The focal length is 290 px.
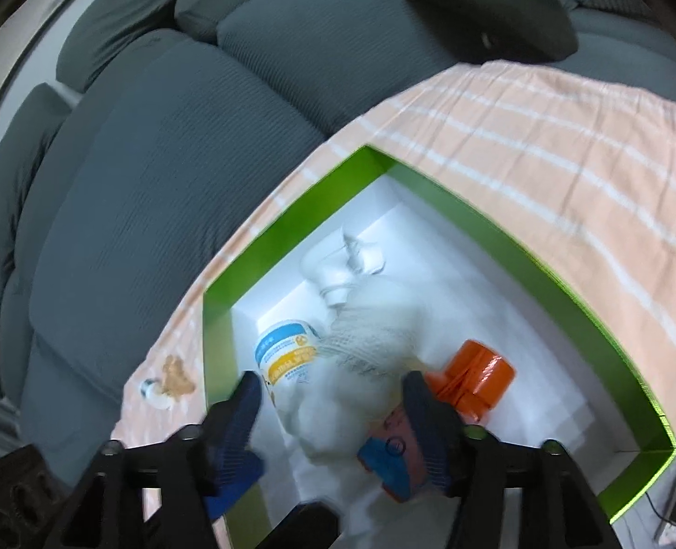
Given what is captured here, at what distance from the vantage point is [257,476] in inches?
4.73

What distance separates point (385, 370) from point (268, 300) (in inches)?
6.44

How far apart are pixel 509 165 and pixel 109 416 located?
821 millimetres

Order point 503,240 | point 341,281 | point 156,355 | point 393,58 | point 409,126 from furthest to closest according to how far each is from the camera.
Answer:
point 156,355, point 393,58, point 409,126, point 341,281, point 503,240

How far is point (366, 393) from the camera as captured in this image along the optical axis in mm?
138

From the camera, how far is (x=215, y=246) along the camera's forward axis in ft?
1.265

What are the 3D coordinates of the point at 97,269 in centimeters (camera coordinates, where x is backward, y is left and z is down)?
(-33.9, 38.1, -1.9)

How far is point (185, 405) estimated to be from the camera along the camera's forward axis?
12.52 inches

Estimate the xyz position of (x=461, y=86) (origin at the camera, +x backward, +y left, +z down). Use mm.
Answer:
(-294, -160, -251)

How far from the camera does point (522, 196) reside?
19.1 centimetres

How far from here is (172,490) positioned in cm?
4.6

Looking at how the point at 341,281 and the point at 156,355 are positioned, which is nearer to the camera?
the point at 341,281

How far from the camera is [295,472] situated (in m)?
0.171

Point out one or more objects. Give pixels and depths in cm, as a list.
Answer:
- white bottle (359,355): 14.7 cm

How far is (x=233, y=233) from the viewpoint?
39.1 centimetres

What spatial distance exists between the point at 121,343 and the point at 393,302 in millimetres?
489

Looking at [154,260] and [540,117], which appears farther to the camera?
[154,260]
